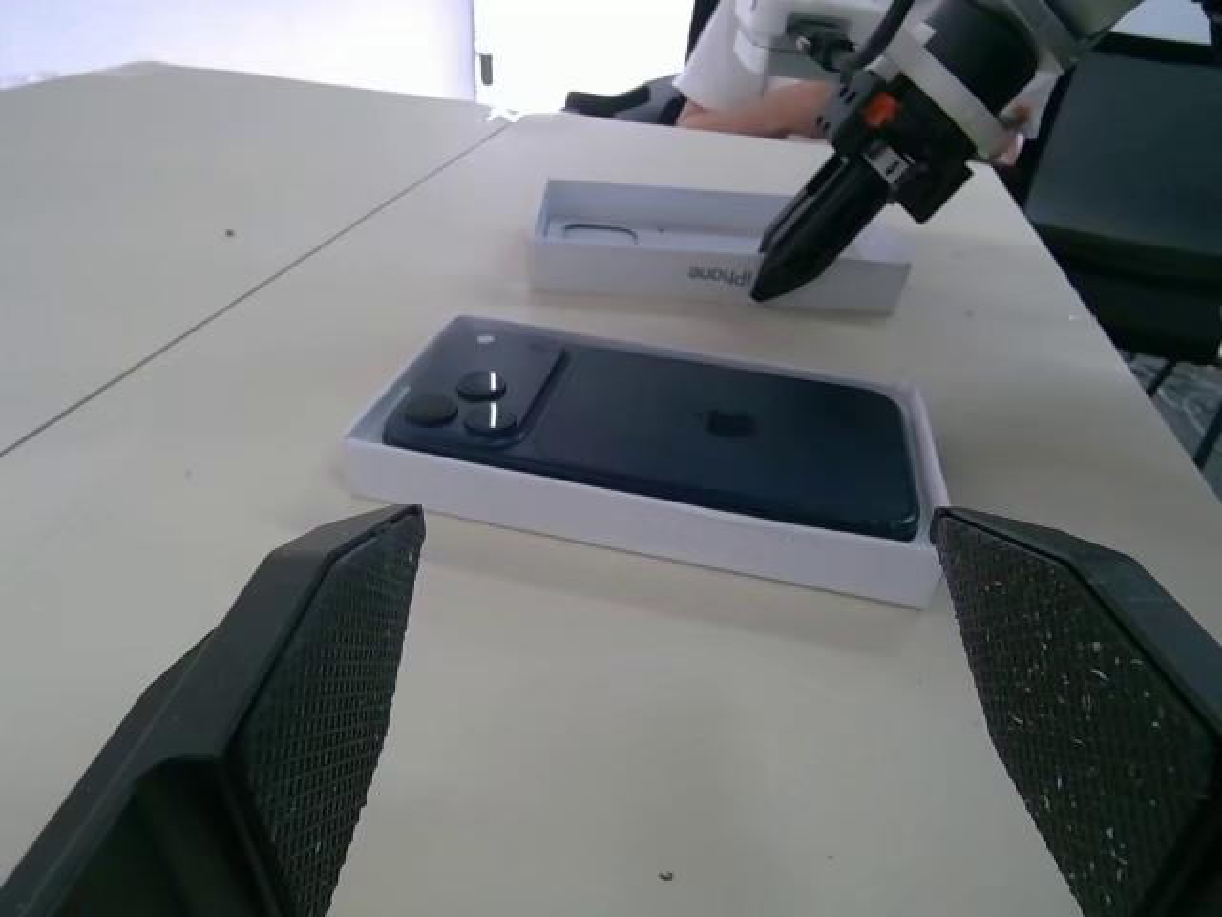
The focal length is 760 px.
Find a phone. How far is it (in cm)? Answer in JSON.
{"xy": [524, 400], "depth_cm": 23.5}
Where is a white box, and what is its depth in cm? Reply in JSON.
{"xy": [634, 258], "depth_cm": 35.2}
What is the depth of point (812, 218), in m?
0.315
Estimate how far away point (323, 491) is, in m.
0.232
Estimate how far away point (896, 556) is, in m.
0.196
